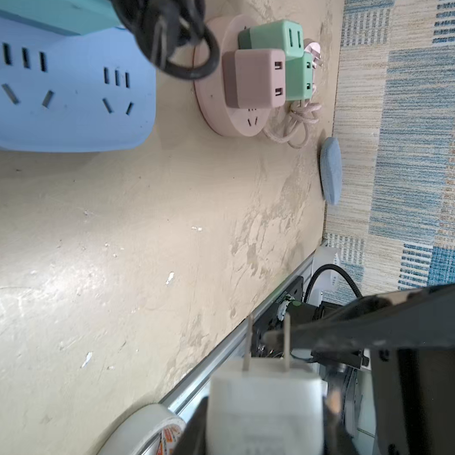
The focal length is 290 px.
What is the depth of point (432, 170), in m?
0.622
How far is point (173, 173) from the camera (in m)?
0.239
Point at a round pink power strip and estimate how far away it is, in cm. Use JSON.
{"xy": [229, 121], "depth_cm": 26.9}
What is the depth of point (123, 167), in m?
0.197
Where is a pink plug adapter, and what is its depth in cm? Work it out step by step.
Pixel: (252, 67)
Edges: (223, 78), (285, 78)
Apparent size = 285 − 223 = 62 px
Actual size ≈ 5.4 cm
Depth = focal length × actual size / apparent size = 290 × 5.4 / 62 = 25.3 cm
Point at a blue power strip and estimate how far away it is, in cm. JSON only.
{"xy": [20, 87], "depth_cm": 11.7}
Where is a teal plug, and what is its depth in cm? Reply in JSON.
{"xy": [300, 65], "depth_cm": 28.1}
